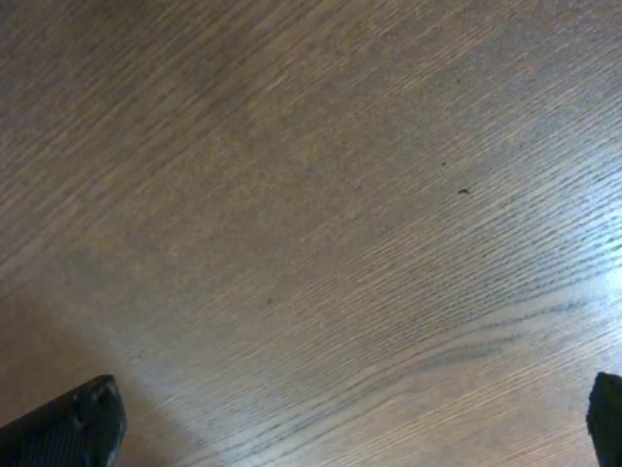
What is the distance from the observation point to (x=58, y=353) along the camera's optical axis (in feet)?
0.867

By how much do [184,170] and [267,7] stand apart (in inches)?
3.12

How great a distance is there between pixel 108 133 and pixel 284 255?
0.317 ft

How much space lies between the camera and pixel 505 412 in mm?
243

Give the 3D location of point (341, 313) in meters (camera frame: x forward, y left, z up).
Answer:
(0.232, -0.016, -0.040)

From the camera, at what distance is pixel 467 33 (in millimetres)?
177

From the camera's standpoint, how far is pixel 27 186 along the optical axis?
0.746ft

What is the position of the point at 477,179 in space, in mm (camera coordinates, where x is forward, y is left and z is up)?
(198, -74, 24)

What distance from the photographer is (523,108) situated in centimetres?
18.4

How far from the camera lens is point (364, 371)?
9.61 inches

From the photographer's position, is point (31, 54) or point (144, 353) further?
point (144, 353)

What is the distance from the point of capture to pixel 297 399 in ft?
0.842

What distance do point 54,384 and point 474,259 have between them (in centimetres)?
24.4

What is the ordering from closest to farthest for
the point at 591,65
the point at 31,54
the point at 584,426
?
the point at 591,65 < the point at 31,54 < the point at 584,426

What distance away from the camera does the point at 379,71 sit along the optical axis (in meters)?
0.187

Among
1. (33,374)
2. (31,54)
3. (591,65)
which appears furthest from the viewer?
(33,374)

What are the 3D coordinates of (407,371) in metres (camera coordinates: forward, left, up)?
(0.241, -0.052, -0.073)

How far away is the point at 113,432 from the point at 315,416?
180 millimetres

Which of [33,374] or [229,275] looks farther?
[33,374]

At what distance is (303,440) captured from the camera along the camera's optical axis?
0.878ft

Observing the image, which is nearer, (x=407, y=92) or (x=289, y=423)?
(x=407, y=92)

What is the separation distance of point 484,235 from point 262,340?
0.125 m

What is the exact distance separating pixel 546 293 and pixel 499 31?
0.400 ft
